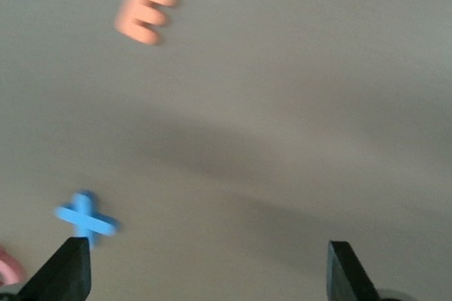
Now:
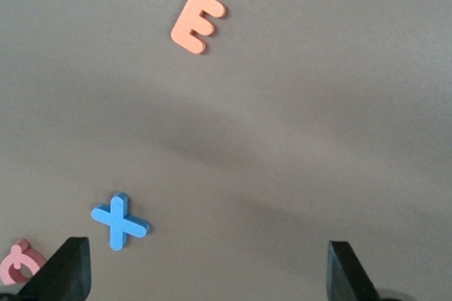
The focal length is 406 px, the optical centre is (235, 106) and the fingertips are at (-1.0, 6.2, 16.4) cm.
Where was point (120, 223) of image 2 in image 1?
[87, 222]
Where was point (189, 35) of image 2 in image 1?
[137, 25]
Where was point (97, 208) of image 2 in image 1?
[61, 207]
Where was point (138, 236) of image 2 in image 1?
[106, 234]
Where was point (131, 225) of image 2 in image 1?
[98, 223]
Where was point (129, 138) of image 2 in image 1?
[89, 135]
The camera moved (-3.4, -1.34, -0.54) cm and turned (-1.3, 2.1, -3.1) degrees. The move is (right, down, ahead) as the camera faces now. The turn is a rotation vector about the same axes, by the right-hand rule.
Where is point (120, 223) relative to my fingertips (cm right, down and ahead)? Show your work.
In image 1: (87, 222)
Lens distortion: small
With the camera's turn undone = (87, 222) rotated by (1.3, -2.1, 3.1) degrees = (65, 205)
Shift in x = 65 - 120 = -55 px
Pixels from centre = 65 - 235 = -170 px
Depth = (focal length * move right - pixels from centre * move ahead) / shift = (406 * (-3.4) - (-170) * (-0.54)) / (-55) = (-1380.4 - 91.8) / (-55) = -1472.2 / (-55) = 26.8 cm
Right of the camera = (x - centre x) * depth / focal length = (120 - 235) * 26.8 / 406 = -7.6 cm
Down from the camera = (y - centre y) * depth / focal length = (223 - 106) * 26.8 / 406 = 7.7 cm
From the fingertips = (right, down, depth) - fingertips = (-7.6, 7.7, 26.8) - (-1.0, 6.2, 16.4) = (-6.6, 1.5, 10.4) cm
If I closed now, would that point be between the fingertips? no
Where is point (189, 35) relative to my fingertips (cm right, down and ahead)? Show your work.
In image 1: (137, 25)
Lens distortion: small
With the camera's turn undone = (137, 25) rotated by (1.3, -2.1, 3.1) degrees = (125, 9)
Shift in x = 125 - 189 = -64 px
Pixels from centre = 125 - 235 = -110 px
Depth = (focal length * move right - pixels from centre * move ahead) / shift = (406 * (-3.4) - (-110) * (-0.54)) / (-64) = (-1380.4 - 59.4) / (-64) = -1439.8 / (-64) = 22.5 cm
Right of the camera = (x - centre x) * depth / focal length = (189 - 235) * 22.5 / 406 = -2.5 cm
Down from the camera = (y - centre y) * depth / focal length = (35 - 106) * 22.5 / 406 = -3.9 cm
From the fingertips = (right, down, depth) - fingertips = (-2.5, -3.9, 22.5) - (-1.0, 6.2, 16.4) = (-1.5, -10.1, 6.1) cm
If I closed now, would that point be between the fingertips? no
